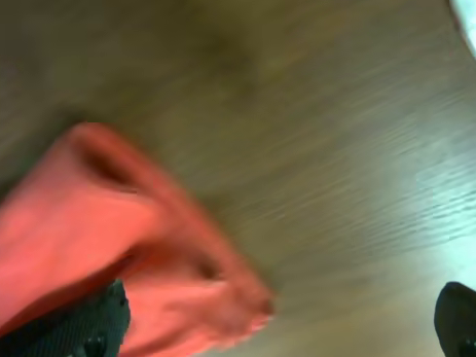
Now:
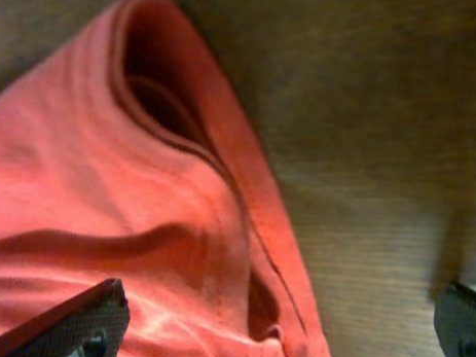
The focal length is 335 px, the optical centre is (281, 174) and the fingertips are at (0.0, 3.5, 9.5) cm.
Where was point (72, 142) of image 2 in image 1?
[60, 217]
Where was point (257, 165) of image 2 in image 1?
[176, 188]
